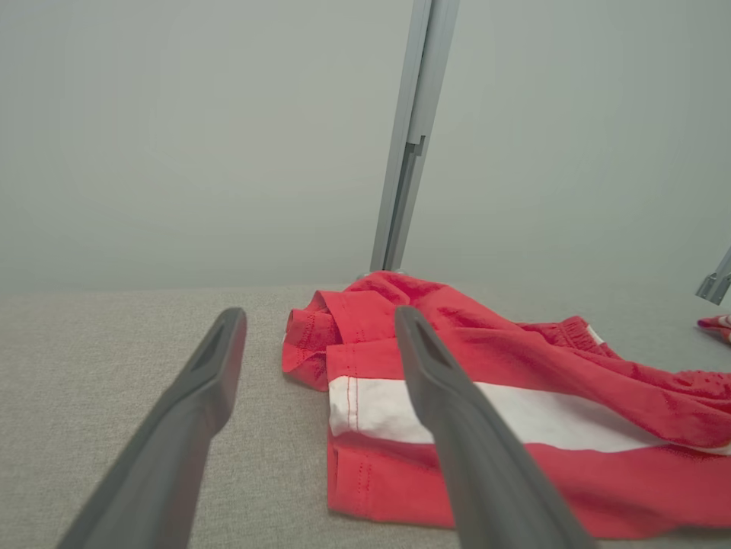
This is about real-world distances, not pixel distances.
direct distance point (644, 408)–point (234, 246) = 22.7 inches.
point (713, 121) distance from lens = 32.7 inches.
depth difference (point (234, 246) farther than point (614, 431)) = 16.0 inches.
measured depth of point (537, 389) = 9.4 inches.
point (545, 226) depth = 33.3 inches.
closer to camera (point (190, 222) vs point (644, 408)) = Point (644, 408).
